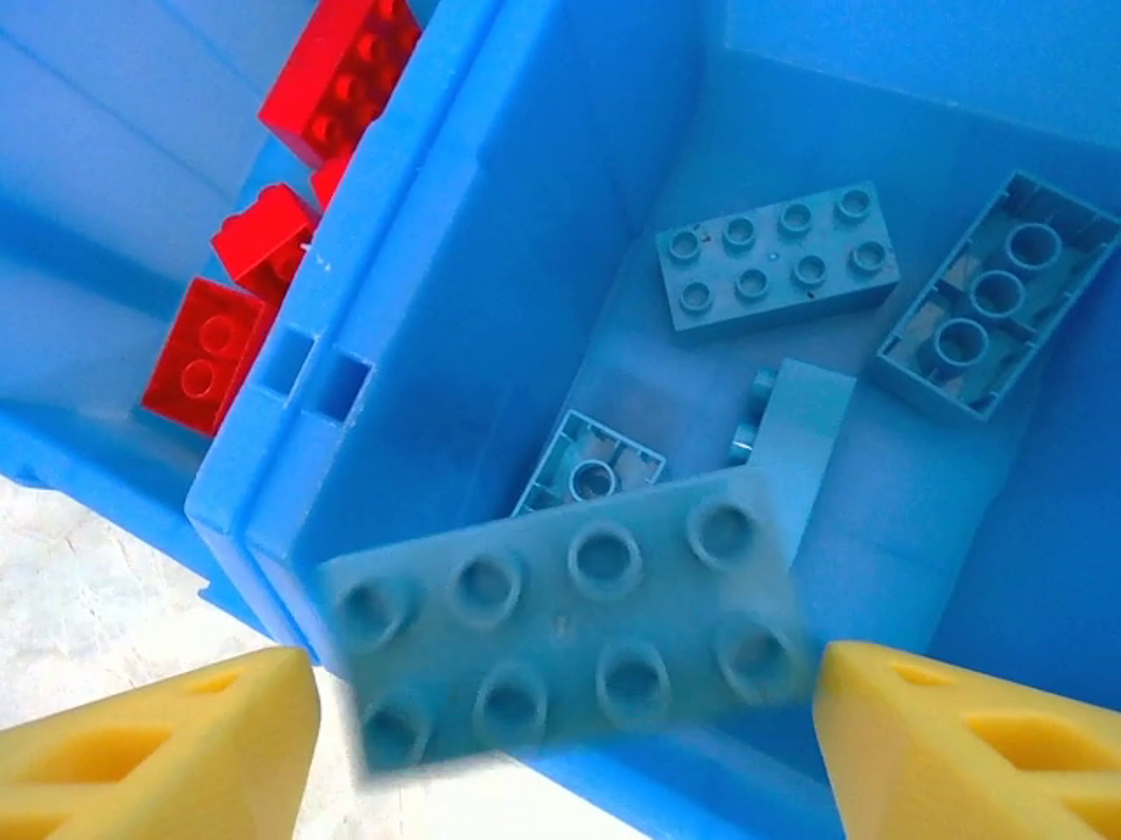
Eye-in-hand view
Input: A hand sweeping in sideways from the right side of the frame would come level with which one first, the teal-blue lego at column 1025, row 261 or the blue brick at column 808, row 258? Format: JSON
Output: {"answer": "the teal-blue lego"}
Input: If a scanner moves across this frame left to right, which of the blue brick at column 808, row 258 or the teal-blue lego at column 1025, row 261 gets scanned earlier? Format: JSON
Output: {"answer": "the blue brick"}
